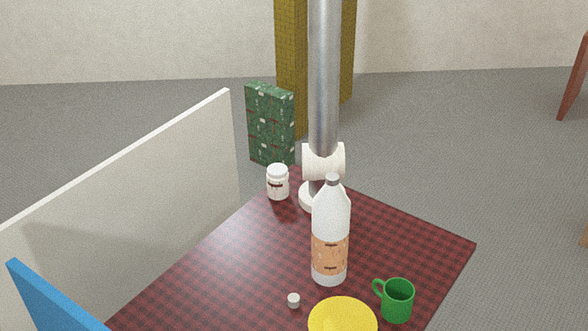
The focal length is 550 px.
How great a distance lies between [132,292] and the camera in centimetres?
172.8

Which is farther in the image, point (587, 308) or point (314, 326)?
point (587, 308)

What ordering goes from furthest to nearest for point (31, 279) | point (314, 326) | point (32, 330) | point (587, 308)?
point (587, 308) → point (32, 330) → point (314, 326) → point (31, 279)

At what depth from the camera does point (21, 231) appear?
1307 mm

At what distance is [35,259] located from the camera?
137.0cm

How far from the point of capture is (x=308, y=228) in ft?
4.942

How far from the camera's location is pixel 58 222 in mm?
1387

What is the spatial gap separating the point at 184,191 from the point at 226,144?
0.217 meters

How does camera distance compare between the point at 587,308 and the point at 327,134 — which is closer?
the point at 327,134

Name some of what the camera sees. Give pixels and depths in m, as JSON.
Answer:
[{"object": "bottle", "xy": [330, 232], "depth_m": 1.232}, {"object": "mug", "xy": [396, 292], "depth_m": 1.291}, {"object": "jar", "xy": [277, 181], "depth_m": 1.548}, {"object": "cylinder", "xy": [293, 300], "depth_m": 1.284}]

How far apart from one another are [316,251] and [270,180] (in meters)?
0.333

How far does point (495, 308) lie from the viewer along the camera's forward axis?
238.2 centimetres

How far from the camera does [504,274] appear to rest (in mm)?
2532

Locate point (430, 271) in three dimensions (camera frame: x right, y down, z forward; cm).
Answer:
(34.4, 26.6, 137.8)

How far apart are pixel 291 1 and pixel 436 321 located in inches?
67.72

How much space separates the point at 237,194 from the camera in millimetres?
2018

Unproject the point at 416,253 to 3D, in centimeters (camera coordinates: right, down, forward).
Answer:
(31.9, 22.8, 142.8)

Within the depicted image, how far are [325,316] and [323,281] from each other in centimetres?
9.6
